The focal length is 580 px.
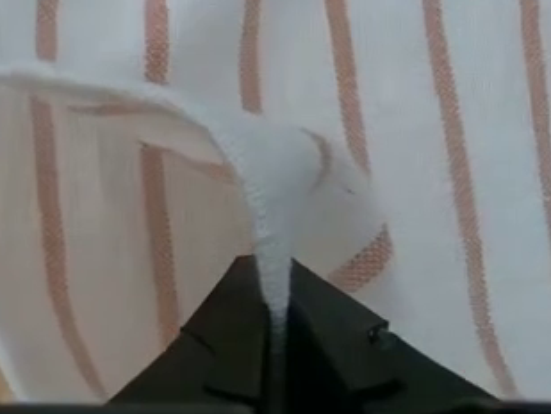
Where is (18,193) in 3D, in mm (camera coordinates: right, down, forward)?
(-76, -4, 163)

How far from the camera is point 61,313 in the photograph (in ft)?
0.53

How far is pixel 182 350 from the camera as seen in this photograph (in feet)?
0.23

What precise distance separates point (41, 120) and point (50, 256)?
0.131ft

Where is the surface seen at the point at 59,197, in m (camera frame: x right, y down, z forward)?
(-0.063, -0.003, 0.164)

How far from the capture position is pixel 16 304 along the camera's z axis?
0.16 m

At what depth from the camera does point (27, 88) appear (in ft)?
0.53

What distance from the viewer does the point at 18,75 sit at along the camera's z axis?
0.16 metres

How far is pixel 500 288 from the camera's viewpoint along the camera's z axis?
182 millimetres

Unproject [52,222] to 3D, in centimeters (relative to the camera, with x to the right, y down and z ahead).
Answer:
(-6.6, 0.4, 16.4)

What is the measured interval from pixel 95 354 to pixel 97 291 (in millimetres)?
18

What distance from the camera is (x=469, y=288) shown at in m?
0.18

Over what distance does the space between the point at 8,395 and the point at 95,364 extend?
0.03 m

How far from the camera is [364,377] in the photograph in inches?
2.58

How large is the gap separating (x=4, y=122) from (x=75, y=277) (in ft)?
0.17

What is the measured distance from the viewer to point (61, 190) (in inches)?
6.44

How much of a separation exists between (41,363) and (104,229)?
0.140ft
